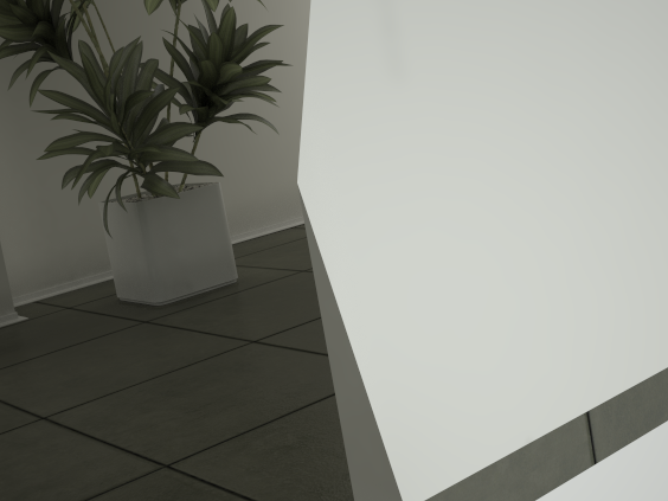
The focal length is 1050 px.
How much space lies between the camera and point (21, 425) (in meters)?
2.46

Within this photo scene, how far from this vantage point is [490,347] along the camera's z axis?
68.2 inches

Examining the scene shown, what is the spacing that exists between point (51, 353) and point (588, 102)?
1.88 metres

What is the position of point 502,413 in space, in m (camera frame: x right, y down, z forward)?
(0.28, 0.27, 1.75)

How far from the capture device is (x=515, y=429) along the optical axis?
1.77 meters

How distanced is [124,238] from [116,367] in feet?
2.81

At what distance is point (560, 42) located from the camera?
182cm

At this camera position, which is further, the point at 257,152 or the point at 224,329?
the point at 257,152

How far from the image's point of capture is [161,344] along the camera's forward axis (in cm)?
299

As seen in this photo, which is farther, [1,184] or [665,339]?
[1,184]

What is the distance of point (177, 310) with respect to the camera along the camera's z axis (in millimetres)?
3396

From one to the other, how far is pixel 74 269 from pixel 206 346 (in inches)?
57.6

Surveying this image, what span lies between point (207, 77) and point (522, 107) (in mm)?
1946

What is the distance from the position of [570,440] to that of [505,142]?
54 centimetres

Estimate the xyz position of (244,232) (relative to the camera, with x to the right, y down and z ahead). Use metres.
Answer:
(-0.39, -0.08, 4.62)

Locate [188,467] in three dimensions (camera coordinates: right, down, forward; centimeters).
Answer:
(-27, 40, 199)

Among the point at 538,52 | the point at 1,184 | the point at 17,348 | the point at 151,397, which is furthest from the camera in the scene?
the point at 1,184

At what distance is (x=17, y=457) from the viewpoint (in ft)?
7.33

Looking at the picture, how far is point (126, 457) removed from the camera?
6.92ft

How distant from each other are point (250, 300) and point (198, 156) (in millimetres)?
1282

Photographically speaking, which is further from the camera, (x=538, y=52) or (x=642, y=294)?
(x=642, y=294)

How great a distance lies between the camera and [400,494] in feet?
5.33

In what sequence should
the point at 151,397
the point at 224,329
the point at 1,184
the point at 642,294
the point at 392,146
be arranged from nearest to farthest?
the point at 392,146 → the point at 642,294 → the point at 151,397 → the point at 224,329 → the point at 1,184
